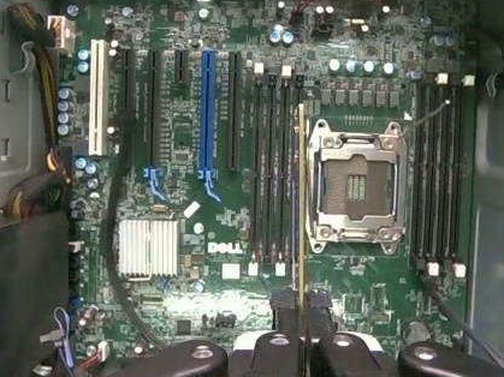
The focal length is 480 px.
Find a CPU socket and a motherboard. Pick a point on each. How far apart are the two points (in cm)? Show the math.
CPU socket: pixel (357, 171), depth ≈ 36.5 cm
Motherboard: pixel (242, 77), depth ≈ 36.3 cm
Difference across the image ≈ 11.4 cm
Depth difference = 36.5 - 36.3 = 0.2 cm
Straight-line distance = sqrt(difference across the image^2 + depth difference^2) = sqrt(11.4^2 + 0.2^2) = 11.4 cm
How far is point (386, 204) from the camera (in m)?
0.37
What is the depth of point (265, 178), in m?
0.36
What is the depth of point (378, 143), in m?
0.36
